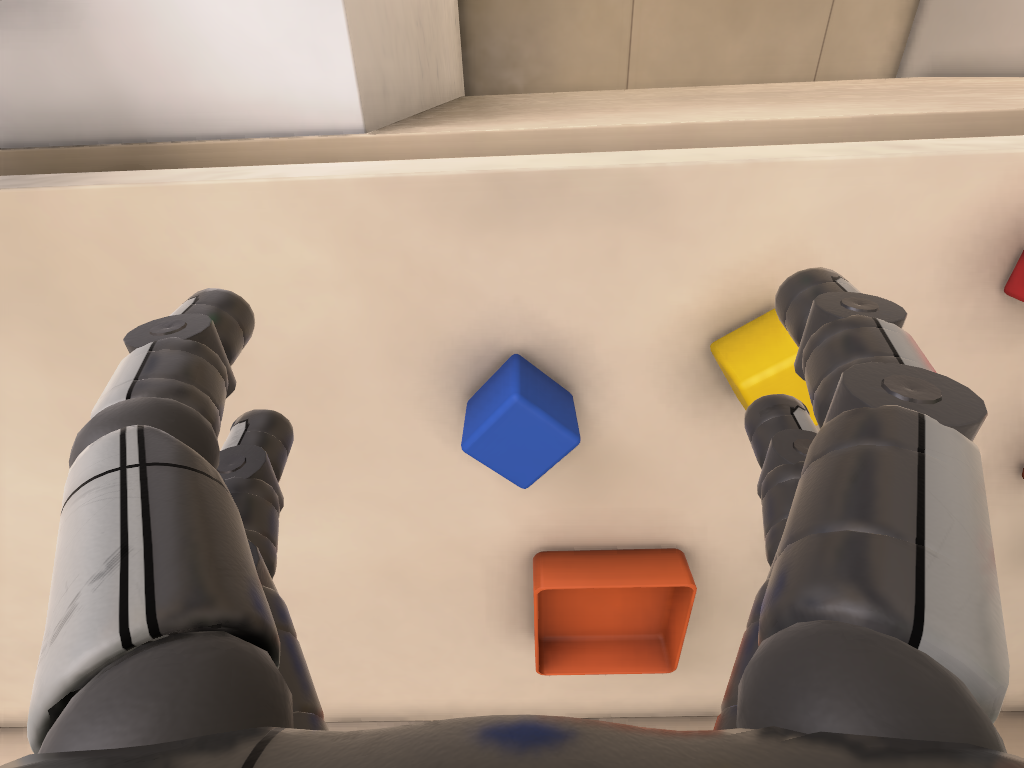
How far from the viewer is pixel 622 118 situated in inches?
15.16

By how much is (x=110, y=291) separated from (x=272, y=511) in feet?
0.824

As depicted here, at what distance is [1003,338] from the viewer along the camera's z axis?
295 millimetres

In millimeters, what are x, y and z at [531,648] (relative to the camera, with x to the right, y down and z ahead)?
(18, 248, 466)

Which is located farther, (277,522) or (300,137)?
(300,137)

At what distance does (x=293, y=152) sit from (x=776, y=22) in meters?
1.112

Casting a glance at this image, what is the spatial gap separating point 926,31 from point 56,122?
1392mm

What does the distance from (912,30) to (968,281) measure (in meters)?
1.135

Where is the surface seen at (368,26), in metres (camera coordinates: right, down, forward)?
(-0.106, -0.265, 0.368)

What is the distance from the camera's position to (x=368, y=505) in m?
0.368

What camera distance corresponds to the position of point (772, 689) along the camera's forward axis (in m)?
0.042

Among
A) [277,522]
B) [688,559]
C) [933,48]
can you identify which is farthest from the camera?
[933,48]

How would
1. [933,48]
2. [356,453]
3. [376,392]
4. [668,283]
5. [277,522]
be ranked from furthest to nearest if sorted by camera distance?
[933,48]
[356,453]
[376,392]
[668,283]
[277,522]

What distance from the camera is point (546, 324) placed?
11.44 inches

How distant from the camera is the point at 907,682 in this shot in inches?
1.52

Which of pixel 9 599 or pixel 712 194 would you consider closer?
pixel 712 194

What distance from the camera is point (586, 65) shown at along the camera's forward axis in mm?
1048

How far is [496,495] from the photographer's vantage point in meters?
0.363

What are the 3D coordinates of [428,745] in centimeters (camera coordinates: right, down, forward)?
(-0.6, 2.5, 3.4)

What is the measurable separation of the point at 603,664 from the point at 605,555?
119 millimetres

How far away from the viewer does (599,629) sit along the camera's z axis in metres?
0.445

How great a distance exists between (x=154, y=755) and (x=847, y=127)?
17.71 inches

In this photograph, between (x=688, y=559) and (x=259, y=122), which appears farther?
(x=688, y=559)
